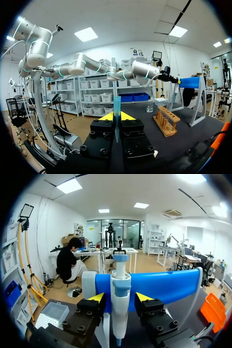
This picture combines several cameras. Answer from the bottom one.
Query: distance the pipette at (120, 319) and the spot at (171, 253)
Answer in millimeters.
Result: ~4882 mm.
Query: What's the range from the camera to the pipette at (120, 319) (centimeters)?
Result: ~8.8 cm.
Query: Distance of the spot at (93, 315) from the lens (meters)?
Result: ~0.063 m.
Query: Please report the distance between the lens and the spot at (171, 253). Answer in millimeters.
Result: ~3827 mm.
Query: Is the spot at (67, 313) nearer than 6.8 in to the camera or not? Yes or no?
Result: No.
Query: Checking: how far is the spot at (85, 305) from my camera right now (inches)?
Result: ~2.7 in.
